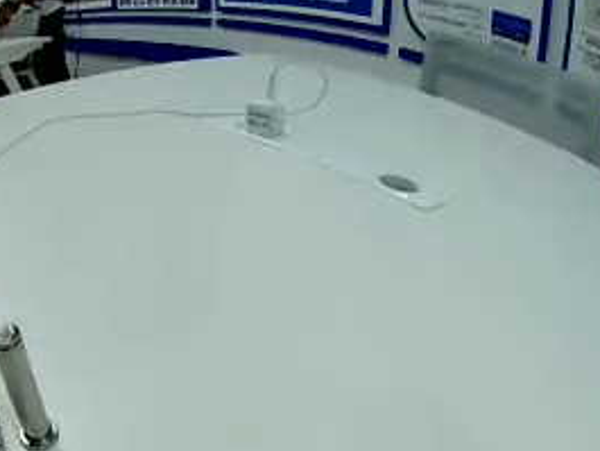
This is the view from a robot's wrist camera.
Need depth of the spot at pixel (x=234, y=406) from the camera. 7.7 inches
farther from camera: the spot at pixel (x=1, y=62) than the spot at pixel (x=279, y=352)? Return a boolean. True
quick check: the spot at pixel (x=358, y=216) or the spot at pixel (x=175, y=304) closer to cam? The spot at pixel (x=175, y=304)
How far does the spot at pixel (x=476, y=327) lie from the point of view of this shot? 10.9 inches
Please tell me the depth of the spot at pixel (x=376, y=3) as seen from the camera. 85.8 inches
Based on this photo, what's the distance between the spot at pixel (x=279, y=352) and the spot at pixel (x=358, y=216)? 7.0 inches
